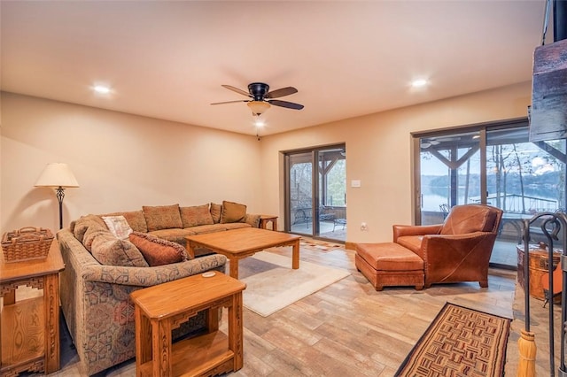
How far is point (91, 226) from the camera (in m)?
2.51
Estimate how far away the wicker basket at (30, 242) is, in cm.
183.9
